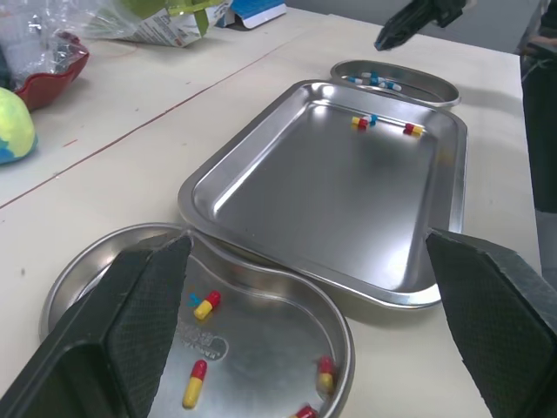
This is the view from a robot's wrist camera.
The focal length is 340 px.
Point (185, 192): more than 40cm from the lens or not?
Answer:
No
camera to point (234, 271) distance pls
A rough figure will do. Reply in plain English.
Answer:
Approximately 23cm.
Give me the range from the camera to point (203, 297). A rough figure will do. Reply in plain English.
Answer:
Looks like 22cm.
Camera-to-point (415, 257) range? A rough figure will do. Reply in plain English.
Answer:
Its depth is about 26cm.
